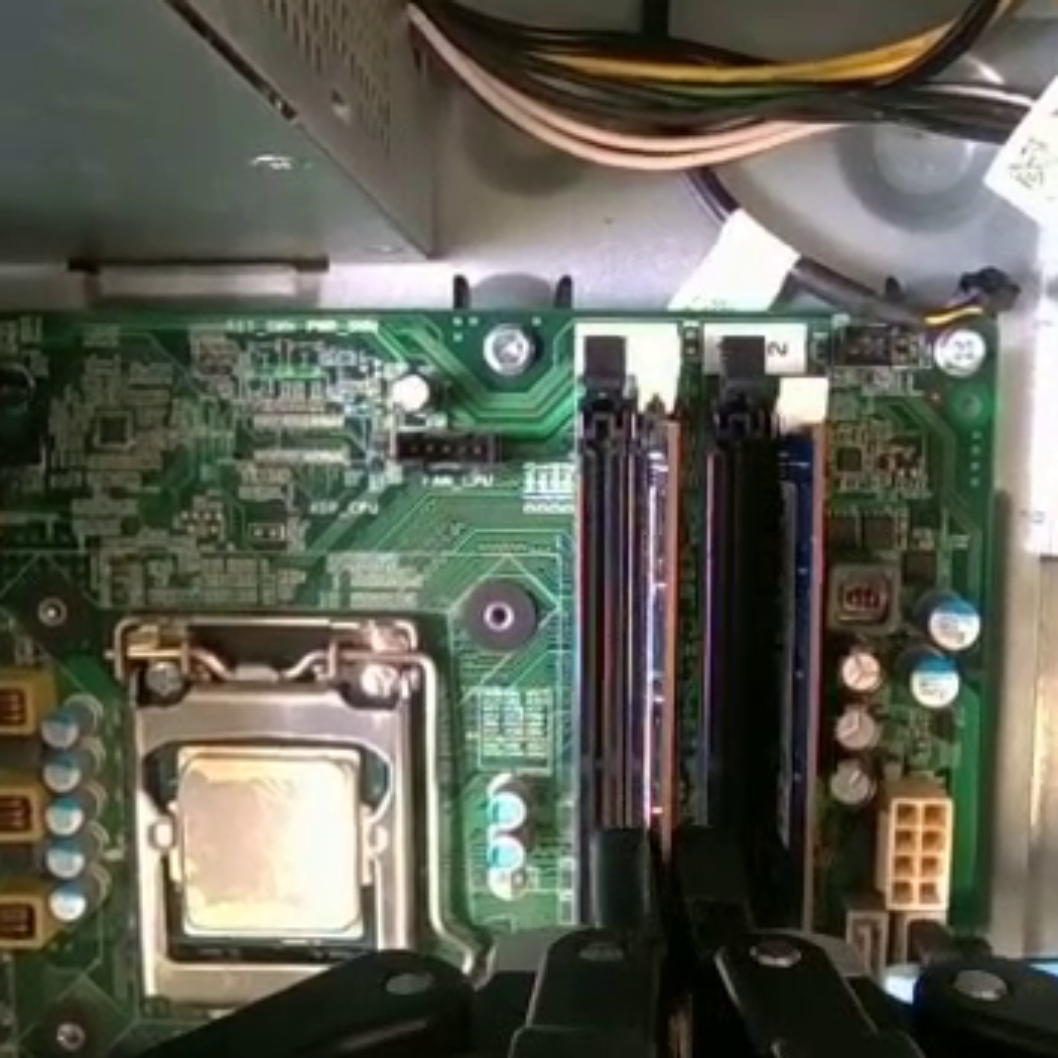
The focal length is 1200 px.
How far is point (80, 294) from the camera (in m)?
0.198
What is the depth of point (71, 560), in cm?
19.8
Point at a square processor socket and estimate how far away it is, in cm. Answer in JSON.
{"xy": [264, 814], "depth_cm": 19.7}
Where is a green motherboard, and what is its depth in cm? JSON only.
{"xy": [119, 669], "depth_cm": 19.5}
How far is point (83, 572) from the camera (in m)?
0.198
